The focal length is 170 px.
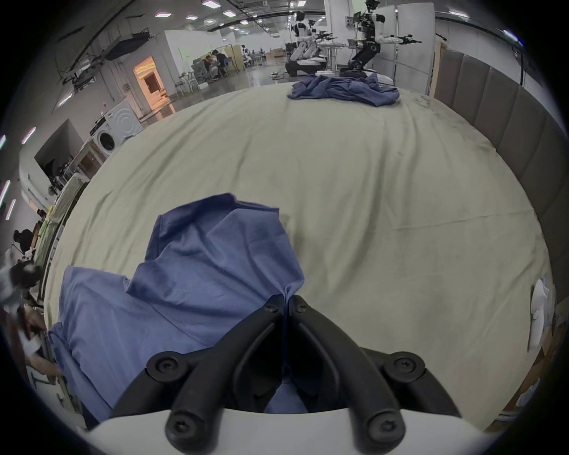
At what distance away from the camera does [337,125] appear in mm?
269

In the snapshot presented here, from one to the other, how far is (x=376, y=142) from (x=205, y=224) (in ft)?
0.92

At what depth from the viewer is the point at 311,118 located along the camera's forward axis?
294mm

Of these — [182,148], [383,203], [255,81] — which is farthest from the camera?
[255,81]

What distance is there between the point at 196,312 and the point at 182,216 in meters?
0.11

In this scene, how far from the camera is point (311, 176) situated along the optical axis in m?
0.20

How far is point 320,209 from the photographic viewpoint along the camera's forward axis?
0.17 m

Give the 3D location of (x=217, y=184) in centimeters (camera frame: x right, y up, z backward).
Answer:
(-9.1, 5.9, -21.4)

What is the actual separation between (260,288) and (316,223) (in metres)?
0.08

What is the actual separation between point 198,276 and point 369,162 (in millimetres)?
245

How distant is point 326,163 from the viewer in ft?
0.69

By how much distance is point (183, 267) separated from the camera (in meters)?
0.14

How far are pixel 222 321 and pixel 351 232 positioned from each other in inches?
5.50

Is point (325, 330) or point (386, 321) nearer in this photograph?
point (325, 330)

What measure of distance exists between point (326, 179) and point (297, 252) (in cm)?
9.9

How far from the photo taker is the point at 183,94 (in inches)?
152.68

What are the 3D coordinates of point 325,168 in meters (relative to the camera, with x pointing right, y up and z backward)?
(0.053, 0.077, -0.205)

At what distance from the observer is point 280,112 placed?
1.084 ft

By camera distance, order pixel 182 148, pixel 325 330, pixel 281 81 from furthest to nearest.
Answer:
pixel 281 81 → pixel 182 148 → pixel 325 330

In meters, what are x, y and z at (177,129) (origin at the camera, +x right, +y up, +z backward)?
(-0.338, 0.311, -0.404)

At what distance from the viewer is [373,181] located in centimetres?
18.4

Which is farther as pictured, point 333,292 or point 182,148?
point 182,148

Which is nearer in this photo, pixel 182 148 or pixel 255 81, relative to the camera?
pixel 182 148
